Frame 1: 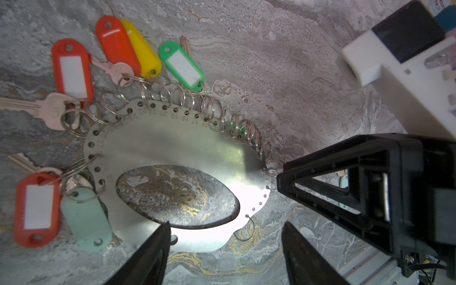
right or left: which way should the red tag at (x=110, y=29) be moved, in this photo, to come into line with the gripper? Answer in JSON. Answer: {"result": "right"}
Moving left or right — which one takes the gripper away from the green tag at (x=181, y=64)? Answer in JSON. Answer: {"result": "right"}
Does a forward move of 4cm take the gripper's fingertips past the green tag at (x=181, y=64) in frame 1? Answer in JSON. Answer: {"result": false}
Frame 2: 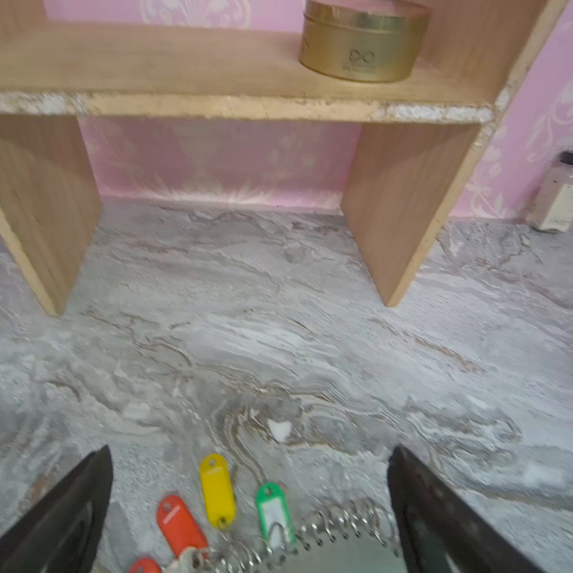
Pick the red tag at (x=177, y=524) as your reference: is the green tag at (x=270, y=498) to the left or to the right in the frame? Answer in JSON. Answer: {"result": "right"}
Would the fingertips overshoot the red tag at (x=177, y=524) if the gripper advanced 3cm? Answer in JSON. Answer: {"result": false}
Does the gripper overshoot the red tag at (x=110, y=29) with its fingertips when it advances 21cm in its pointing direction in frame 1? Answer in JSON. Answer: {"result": true}
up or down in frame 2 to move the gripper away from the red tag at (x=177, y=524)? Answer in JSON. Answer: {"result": "up"}
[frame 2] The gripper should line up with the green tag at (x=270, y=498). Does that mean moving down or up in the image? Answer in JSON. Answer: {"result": "down"}
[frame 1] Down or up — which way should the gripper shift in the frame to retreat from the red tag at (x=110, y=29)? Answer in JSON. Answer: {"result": "down"}
